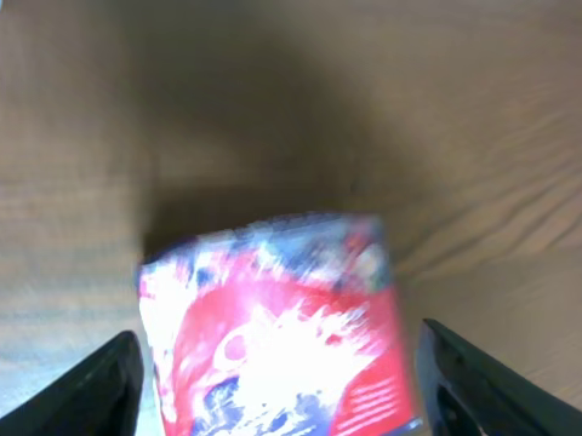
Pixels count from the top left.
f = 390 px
Hey, is the packet within 5 cm of your fingertips right now? Answer in JSON.
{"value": false}
